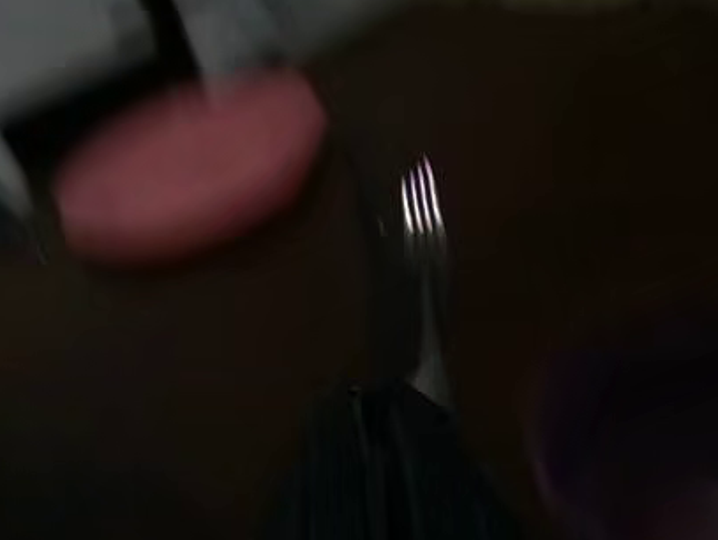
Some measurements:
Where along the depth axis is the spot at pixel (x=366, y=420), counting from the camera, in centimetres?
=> Maybe 9.0 centimetres.
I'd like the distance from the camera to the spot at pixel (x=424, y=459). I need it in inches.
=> Maybe 3.2 inches.
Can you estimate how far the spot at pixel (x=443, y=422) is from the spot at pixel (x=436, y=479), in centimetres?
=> My estimate is 1.3 centimetres.
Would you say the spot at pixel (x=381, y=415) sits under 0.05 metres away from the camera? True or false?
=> false
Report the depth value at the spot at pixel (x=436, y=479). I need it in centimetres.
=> Estimated at 7.8 centimetres.
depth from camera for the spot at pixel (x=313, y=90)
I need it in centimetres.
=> Around 54.7 centimetres.
